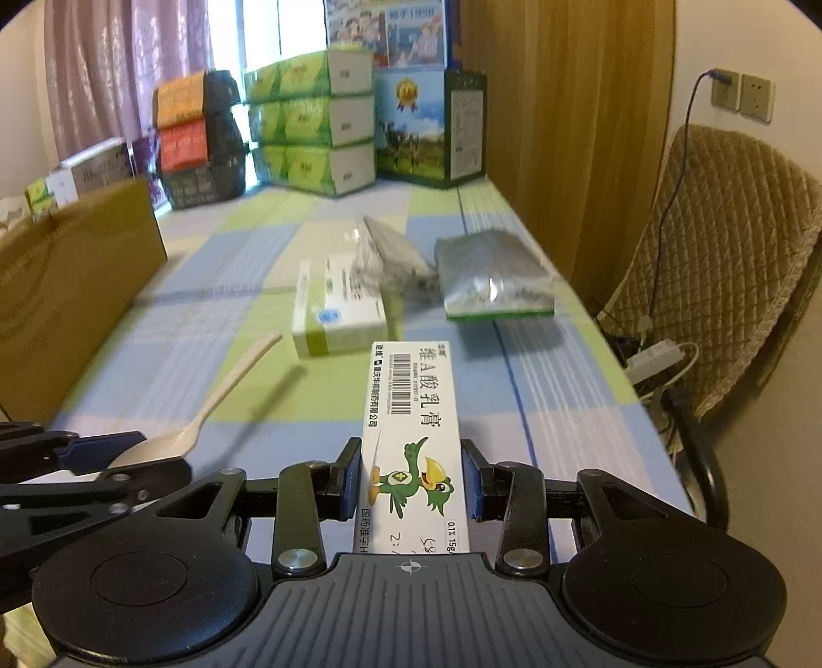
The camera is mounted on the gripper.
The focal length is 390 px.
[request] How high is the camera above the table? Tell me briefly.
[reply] The camera is 0.19 m above the table.
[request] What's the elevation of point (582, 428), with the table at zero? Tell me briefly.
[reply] Point (582, 428) is 0.00 m above the table.
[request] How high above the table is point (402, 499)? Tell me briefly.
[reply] Measured up from the table, point (402, 499) is at 0.08 m.
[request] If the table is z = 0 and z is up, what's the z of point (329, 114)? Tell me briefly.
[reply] Measured up from the table, point (329, 114) is at 0.14 m.
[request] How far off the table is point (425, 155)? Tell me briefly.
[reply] Point (425, 155) is 0.06 m above the table.
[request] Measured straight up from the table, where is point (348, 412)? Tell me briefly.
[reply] Relative to the table, the height of point (348, 412) is 0.00 m.
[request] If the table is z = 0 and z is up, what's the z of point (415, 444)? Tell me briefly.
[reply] Relative to the table, the height of point (415, 444) is 0.08 m.
